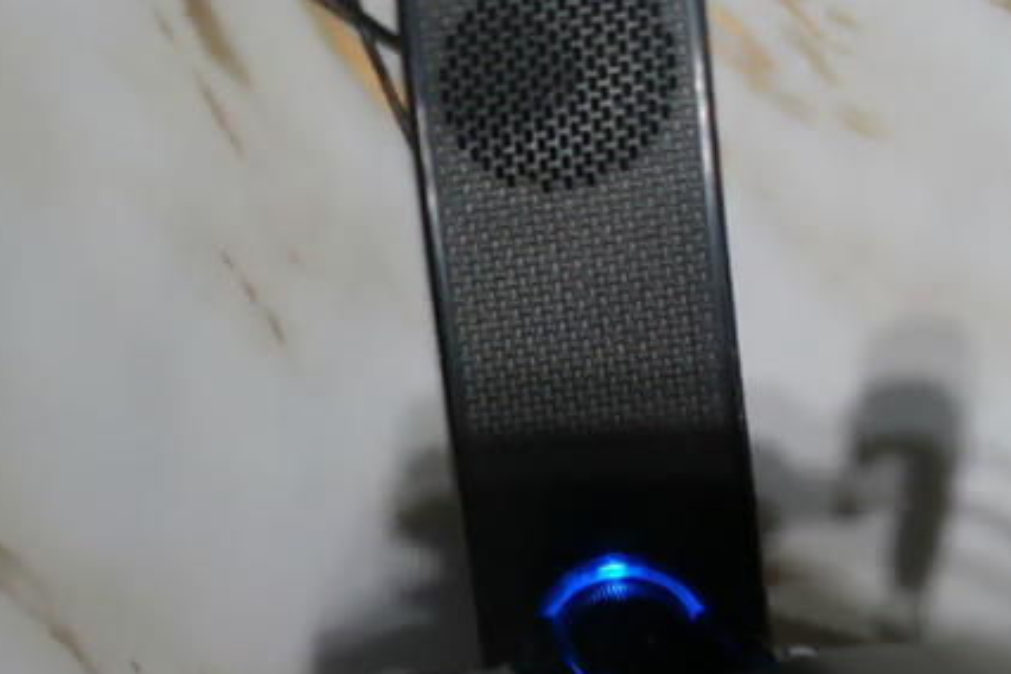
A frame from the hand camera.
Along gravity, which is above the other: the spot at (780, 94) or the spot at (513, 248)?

The spot at (513, 248)

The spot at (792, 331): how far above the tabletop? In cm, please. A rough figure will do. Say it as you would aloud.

Zero centimetres

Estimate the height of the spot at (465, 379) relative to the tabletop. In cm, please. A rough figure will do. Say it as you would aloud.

Five centimetres

